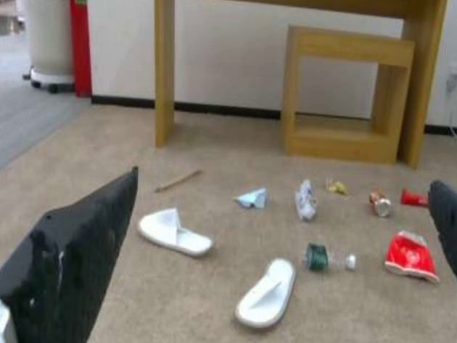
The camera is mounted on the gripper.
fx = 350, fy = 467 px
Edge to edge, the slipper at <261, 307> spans 92 millimetres.
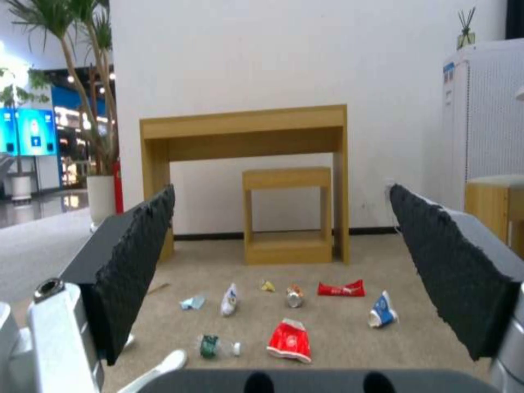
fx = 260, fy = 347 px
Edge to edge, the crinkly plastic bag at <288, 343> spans 132 millimetres.
